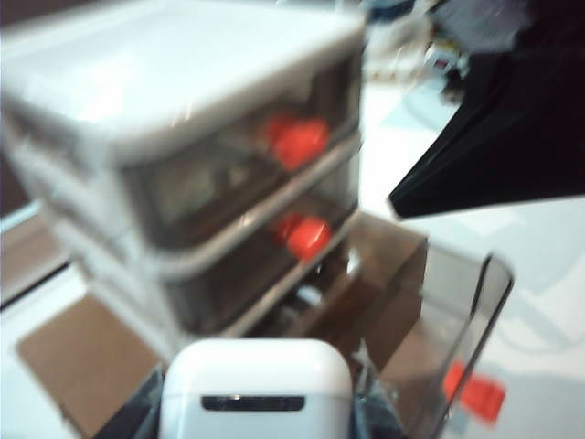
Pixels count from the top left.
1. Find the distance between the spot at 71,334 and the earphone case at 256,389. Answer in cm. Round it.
Somewhere around 23 cm.
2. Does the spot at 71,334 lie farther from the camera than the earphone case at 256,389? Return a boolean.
true
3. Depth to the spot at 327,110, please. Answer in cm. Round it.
Somewhere near 20 cm.
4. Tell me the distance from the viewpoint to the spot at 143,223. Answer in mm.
I'd estimate 150 mm.
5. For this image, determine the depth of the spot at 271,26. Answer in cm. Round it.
I'd say 21 cm.
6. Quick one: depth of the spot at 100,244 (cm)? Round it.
It's about 23 cm away.
